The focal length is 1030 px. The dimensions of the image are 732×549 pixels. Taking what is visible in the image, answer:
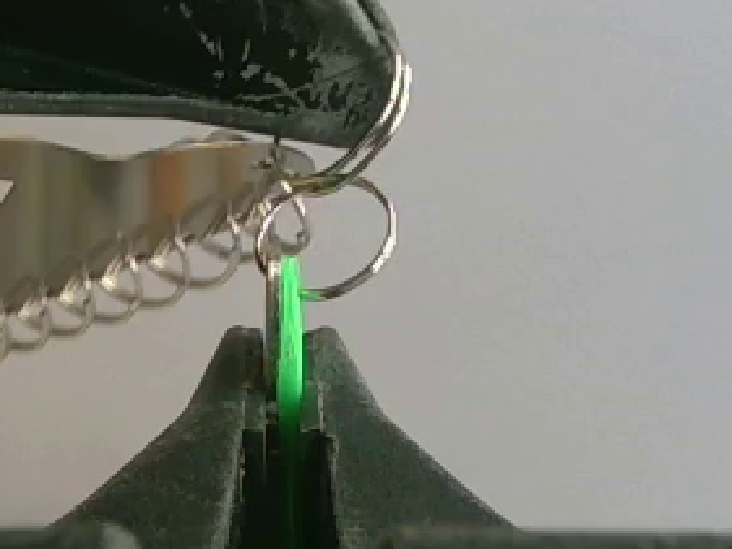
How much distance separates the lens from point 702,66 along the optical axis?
2.029 feet

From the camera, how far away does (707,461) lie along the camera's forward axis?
63.5cm

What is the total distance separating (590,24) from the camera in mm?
630

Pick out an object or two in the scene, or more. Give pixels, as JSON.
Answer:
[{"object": "keyring", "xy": [392, 227]}]

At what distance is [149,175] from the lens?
0.128 meters

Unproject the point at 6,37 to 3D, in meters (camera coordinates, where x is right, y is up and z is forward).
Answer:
(-0.044, 0.029, 0.120)

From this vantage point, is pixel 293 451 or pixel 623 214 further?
pixel 623 214

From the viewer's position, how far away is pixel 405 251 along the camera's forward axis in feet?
2.176

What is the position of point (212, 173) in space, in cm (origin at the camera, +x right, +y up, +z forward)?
(-2.0, 1.3, 13.1)

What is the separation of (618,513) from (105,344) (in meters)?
0.358

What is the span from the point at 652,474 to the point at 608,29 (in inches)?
10.75

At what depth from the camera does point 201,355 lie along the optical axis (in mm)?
698

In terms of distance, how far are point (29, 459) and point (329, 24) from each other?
670 mm

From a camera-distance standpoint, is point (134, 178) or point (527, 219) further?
point (527, 219)

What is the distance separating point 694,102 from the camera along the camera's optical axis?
62.1 centimetres

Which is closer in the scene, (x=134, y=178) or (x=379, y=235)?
(x=134, y=178)

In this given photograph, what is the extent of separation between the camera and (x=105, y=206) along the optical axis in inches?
5.01

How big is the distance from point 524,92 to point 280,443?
0.564 meters
